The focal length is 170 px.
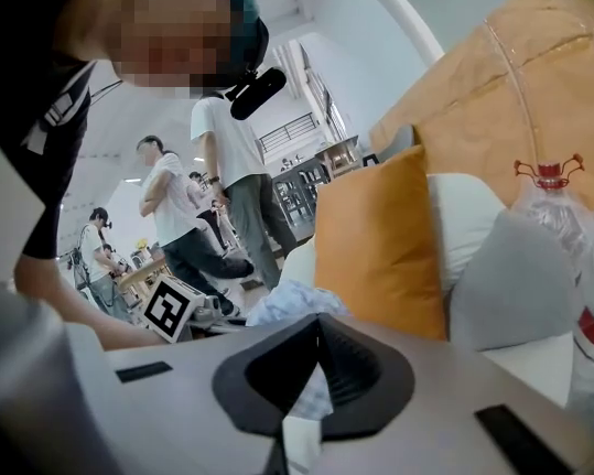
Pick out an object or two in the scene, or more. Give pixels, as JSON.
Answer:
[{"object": "grey cushion", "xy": [513, 274]}]

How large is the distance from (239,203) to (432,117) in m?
1.29

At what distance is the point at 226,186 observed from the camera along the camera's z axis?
103.4cm

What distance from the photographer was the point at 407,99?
0.74m

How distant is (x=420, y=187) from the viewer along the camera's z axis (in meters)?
0.33

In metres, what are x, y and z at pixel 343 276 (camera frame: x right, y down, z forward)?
(0.110, 0.093, 0.382)

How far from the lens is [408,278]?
0.29 metres

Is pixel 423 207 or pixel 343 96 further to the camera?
pixel 343 96

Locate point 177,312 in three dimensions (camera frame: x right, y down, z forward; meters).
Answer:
(-0.148, 0.092, 0.175)

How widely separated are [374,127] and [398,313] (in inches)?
70.80

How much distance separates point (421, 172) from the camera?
0.33 meters

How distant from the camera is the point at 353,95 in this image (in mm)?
1570

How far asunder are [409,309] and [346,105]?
2.72m

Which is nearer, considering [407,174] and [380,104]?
[407,174]

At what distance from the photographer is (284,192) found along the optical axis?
8.823 feet

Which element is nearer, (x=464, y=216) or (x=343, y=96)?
(x=464, y=216)

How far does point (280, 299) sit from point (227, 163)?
1.06 meters

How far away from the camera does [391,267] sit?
30.7 cm
